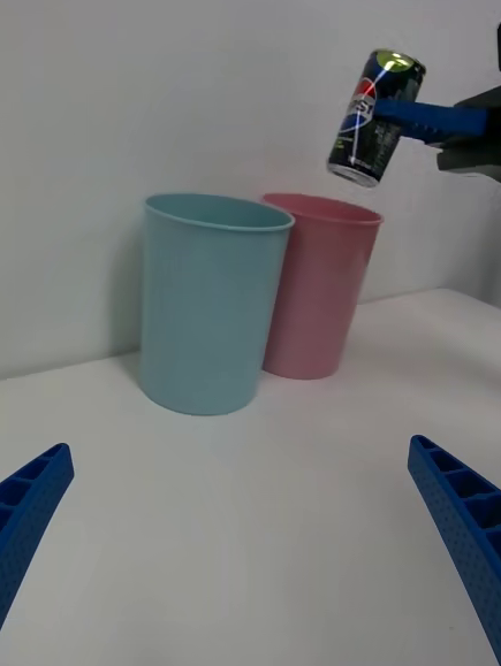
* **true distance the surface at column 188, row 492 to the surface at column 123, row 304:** 27.7 centimeters
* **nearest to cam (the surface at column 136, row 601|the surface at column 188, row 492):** the surface at column 136, row 601
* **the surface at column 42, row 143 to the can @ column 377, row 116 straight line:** 32.9 centimeters
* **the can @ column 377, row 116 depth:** 38.4 centimeters
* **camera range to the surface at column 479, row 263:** 107.4 centimeters
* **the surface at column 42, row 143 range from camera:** 45.4 centimeters
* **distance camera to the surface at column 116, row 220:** 52.4 centimeters
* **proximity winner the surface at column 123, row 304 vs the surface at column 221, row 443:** the surface at column 221, row 443
